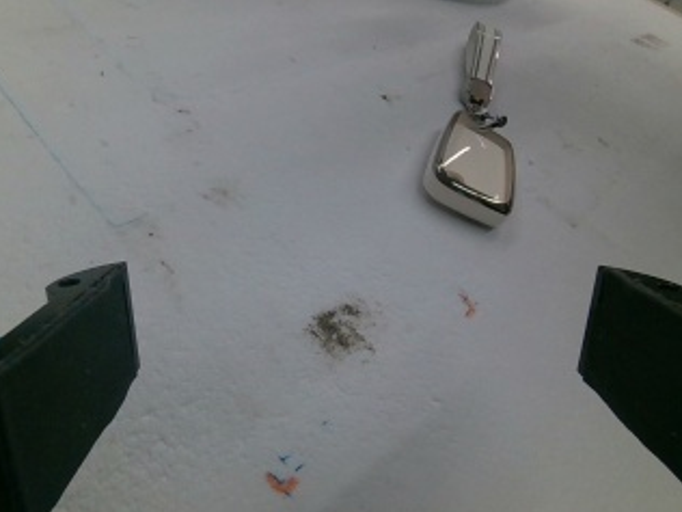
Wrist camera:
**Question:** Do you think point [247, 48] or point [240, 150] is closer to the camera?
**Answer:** point [240, 150]

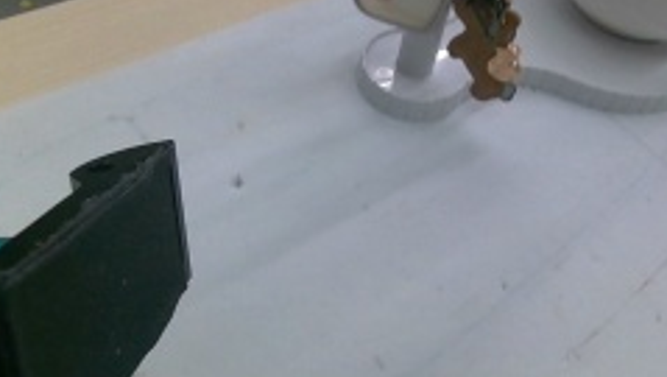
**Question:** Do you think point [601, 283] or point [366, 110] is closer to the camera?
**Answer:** point [601, 283]

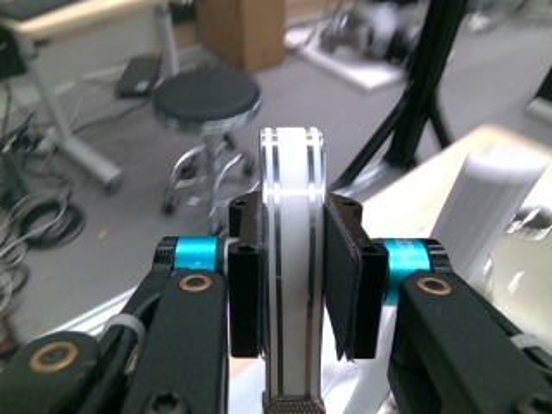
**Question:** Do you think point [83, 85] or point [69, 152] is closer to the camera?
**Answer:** point [69, 152]

